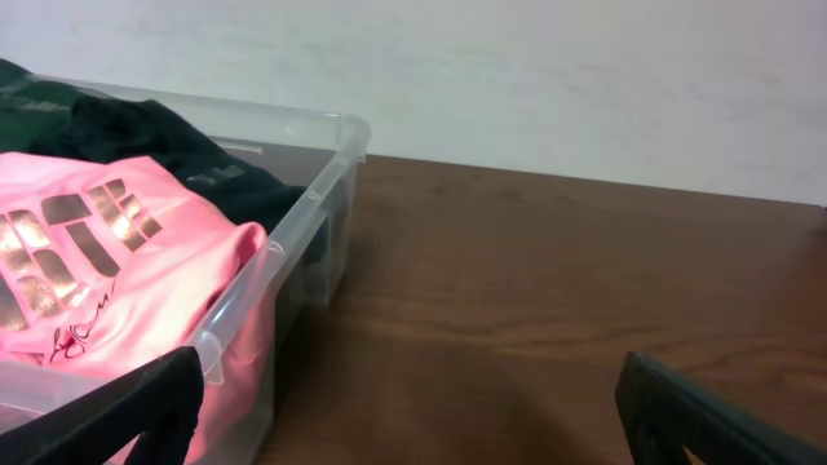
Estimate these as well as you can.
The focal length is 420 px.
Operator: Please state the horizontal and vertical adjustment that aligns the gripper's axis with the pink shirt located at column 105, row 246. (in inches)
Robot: left 6 inches / down 1 inch
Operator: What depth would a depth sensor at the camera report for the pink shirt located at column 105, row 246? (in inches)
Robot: 8 inches
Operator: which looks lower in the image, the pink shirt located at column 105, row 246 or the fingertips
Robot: the fingertips
